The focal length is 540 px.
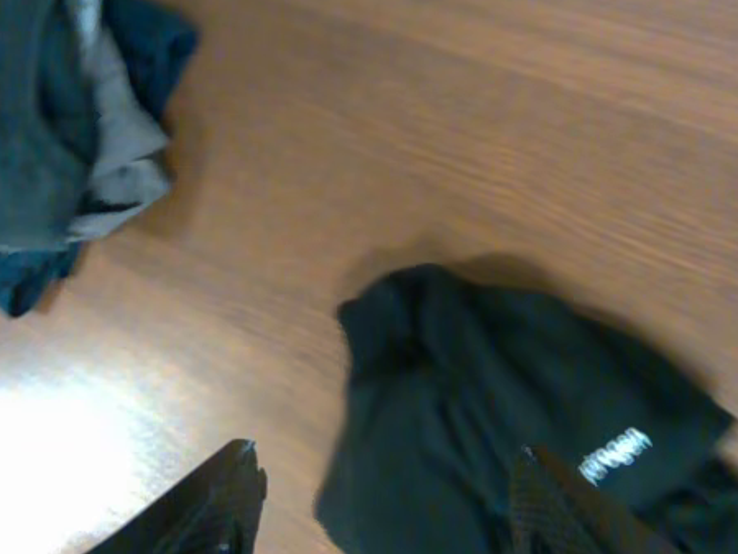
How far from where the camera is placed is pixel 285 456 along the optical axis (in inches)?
15.96

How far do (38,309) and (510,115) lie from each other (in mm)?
447

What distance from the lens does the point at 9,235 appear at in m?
0.414

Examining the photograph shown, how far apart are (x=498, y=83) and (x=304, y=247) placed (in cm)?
19.9

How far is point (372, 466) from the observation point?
337 millimetres

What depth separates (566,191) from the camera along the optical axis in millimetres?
381

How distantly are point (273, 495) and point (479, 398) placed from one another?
18.7cm

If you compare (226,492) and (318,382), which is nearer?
(226,492)

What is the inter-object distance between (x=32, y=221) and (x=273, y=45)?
0.806ft

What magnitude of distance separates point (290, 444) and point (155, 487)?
0.121 m

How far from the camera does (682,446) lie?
287mm

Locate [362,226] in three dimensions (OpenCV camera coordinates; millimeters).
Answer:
(-5, -40, 420)

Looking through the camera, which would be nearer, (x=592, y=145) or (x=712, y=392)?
(x=712, y=392)

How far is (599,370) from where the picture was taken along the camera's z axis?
1.008ft

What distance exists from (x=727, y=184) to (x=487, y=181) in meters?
0.161

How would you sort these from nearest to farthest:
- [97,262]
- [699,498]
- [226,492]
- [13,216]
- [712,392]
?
[226,492], [699,498], [712,392], [13,216], [97,262]

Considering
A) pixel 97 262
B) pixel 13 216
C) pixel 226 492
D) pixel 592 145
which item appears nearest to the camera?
pixel 226 492

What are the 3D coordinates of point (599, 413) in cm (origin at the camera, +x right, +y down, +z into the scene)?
(13.1, 7.7, 29.8)

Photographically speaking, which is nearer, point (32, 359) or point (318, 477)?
point (318, 477)

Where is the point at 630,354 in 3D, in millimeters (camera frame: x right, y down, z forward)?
(163, 48, 326)

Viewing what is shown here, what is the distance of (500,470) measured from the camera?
312 millimetres

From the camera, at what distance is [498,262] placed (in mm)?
385

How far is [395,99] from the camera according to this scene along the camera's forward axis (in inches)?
16.98
